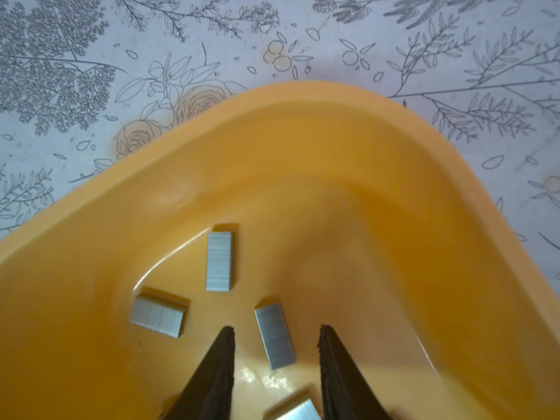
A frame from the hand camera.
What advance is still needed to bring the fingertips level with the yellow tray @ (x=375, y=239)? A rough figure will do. 4 cm
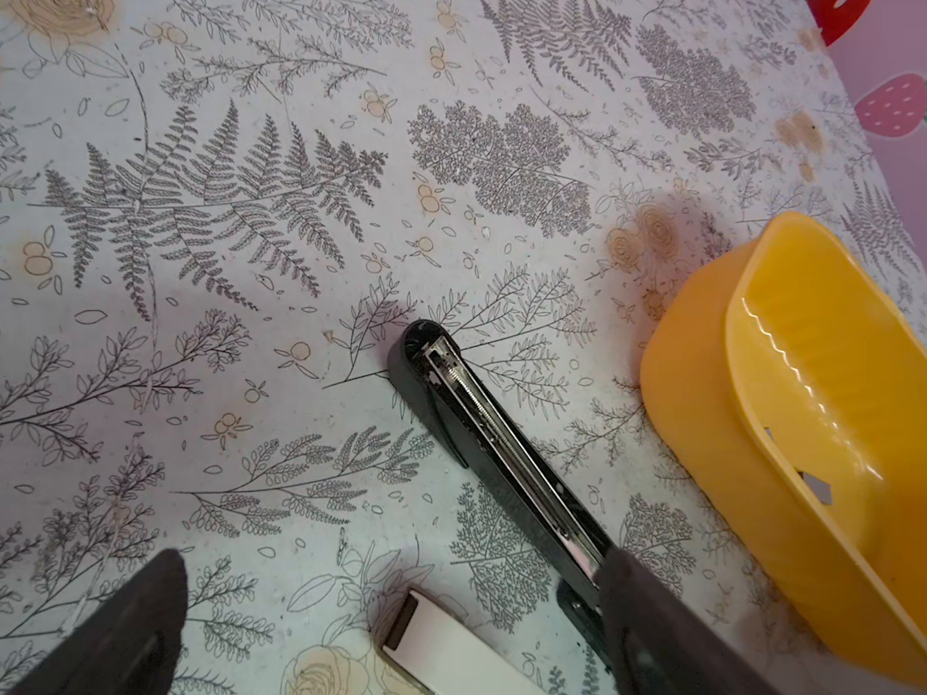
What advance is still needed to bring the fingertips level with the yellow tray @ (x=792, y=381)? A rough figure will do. 21 cm
